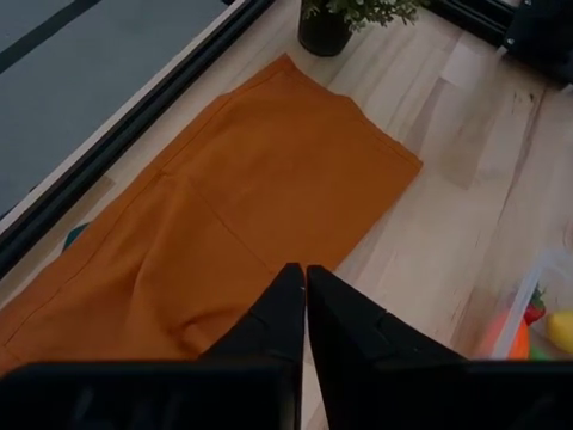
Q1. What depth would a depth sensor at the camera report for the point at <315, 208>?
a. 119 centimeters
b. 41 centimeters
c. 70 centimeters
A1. b. 41 centimeters

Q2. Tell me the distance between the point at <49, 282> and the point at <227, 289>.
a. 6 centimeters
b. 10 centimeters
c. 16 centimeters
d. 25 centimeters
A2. c. 16 centimeters

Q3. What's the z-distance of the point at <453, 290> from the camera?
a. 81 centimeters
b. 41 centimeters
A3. b. 41 centimeters

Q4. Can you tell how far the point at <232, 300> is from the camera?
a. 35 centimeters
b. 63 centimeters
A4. a. 35 centimeters

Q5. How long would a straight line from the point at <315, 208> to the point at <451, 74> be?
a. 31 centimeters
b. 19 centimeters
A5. a. 31 centimeters

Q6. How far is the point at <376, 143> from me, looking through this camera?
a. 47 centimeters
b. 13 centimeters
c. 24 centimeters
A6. a. 47 centimeters

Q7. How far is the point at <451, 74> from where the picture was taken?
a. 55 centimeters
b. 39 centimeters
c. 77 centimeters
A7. a. 55 centimeters

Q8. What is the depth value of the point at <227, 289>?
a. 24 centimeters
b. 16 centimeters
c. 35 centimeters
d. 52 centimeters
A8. c. 35 centimeters

